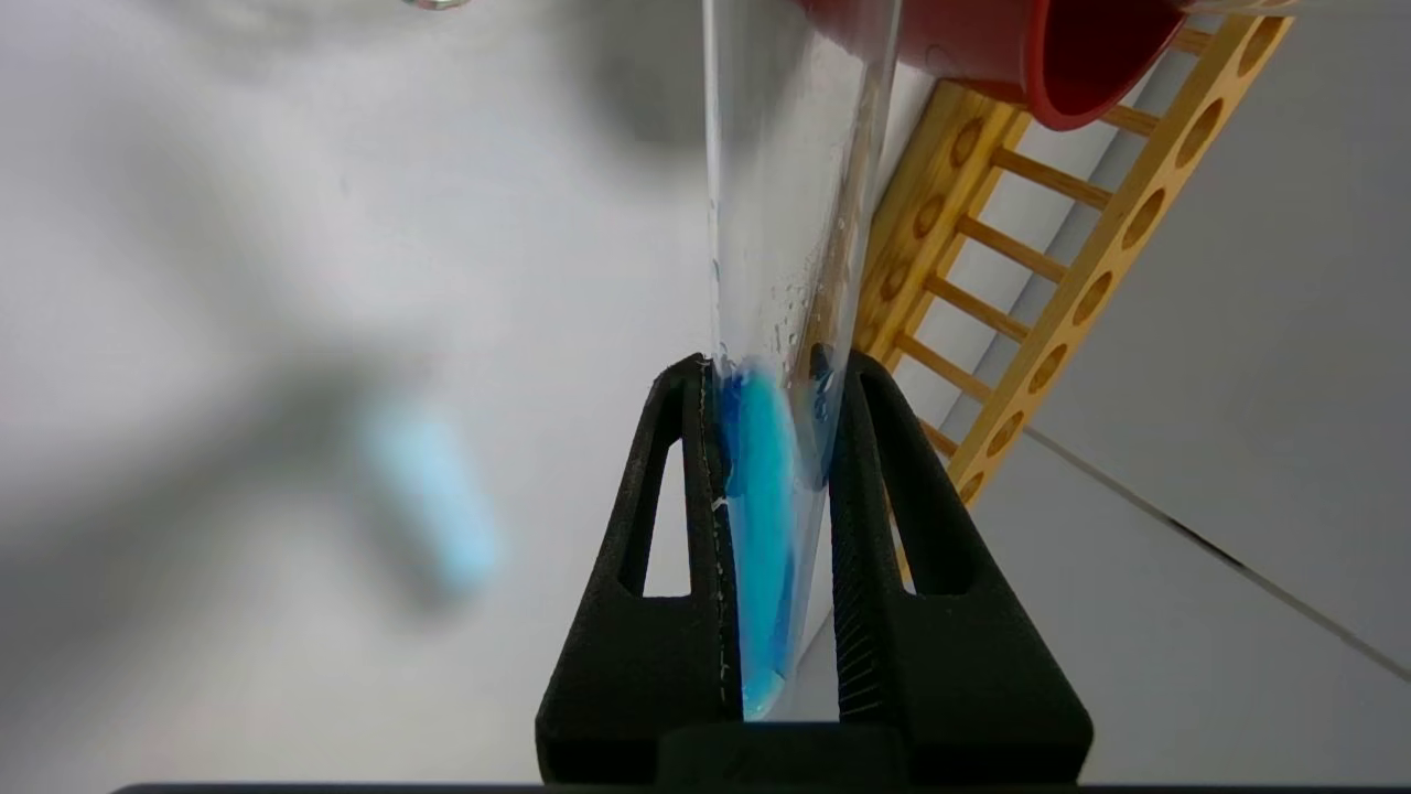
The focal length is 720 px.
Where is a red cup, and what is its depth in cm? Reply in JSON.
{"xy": [1021, 53], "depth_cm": 12.6}
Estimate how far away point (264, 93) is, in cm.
12.8
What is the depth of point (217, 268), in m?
0.139
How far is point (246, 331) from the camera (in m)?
0.150
